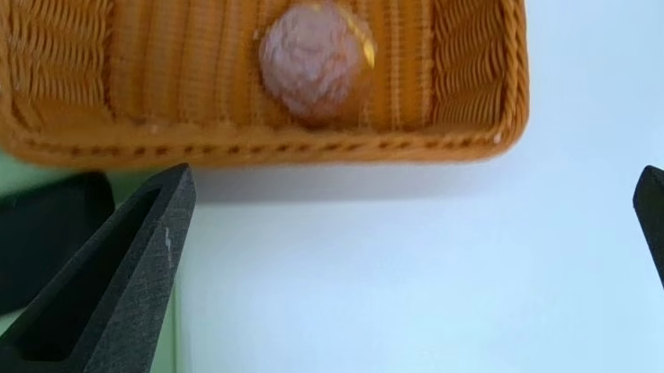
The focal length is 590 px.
Which one is farther, camera-wise: the spot at (44,123) or the spot at (556,99)? Answer: the spot at (556,99)
If I'm looking through this camera, how far away is the spot at (85,146) in cm? Answer: 31.2 cm
Please verify whether the lens is less than 30 cm from the spot at (595,33). Answer: no
What's the distance between the spot at (386,14) and the spot at (85,146) in cm? Answer: 22.2 cm
Estimate how far from the lens the spot at (396,111) is. Answer in cm. Answer: 40.5 cm
